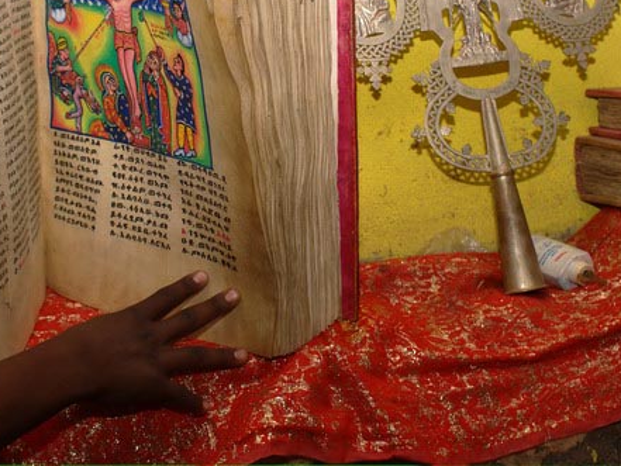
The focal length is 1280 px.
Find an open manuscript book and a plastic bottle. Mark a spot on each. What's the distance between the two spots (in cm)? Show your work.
Open manuscript book: pixel (107, 124), depth ≈ 92.3 cm
Plastic bottle: pixel (563, 263), depth ≈ 109.9 cm
Gap in the image plane ≈ 38.6 cm
Depth gap = 109.9 - 92.3 = 17.6 cm
Straight-line distance = √(gap in the image plane² + depth gap²) = √(38.6² + 17.6²) = 42.4 cm
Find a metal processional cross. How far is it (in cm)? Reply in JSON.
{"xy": [480, 24], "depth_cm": 119.0}
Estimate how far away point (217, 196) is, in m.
0.891
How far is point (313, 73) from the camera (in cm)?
87.5
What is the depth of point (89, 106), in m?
0.926
